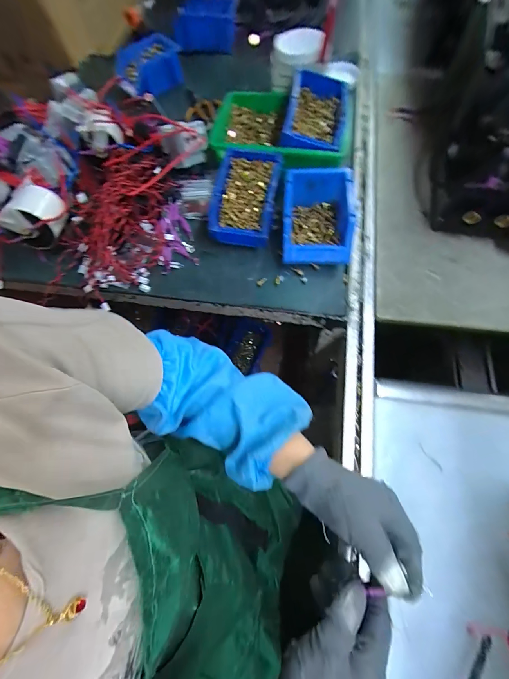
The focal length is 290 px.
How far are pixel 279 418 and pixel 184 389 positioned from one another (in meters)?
0.108

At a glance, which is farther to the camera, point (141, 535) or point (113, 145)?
point (113, 145)

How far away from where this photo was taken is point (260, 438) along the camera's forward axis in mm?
291

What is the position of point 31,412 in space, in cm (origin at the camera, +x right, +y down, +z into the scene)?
(-13.4, 4.4, 17.3)

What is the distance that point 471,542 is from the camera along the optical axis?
1.105 ft

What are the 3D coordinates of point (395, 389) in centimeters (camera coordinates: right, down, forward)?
(21.2, 7.5, 43.3)

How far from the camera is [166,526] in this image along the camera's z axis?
22.8cm

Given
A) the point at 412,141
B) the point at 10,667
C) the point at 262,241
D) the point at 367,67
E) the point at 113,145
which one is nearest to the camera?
the point at 10,667

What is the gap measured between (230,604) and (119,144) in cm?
77.5

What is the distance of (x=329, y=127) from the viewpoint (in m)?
0.552

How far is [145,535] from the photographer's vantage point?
0.681ft

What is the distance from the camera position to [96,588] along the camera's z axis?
185 millimetres

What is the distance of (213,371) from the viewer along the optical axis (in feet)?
1.061

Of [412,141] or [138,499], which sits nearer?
[138,499]

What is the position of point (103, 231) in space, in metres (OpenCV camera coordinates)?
(-0.234, -0.168, 0.445)

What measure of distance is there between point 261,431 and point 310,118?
1.865ft

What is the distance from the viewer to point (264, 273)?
48.8 centimetres

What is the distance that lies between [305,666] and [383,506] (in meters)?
0.137

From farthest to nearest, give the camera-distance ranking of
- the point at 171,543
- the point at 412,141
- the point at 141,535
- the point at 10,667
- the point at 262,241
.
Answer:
the point at 412,141 → the point at 262,241 → the point at 171,543 → the point at 141,535 → the point at 10,667

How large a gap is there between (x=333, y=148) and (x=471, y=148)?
0.252 meters

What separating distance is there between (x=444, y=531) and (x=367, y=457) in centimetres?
11.3

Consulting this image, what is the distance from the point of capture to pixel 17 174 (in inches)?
19.90

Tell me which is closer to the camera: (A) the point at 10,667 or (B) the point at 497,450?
(A) the point at 10,667
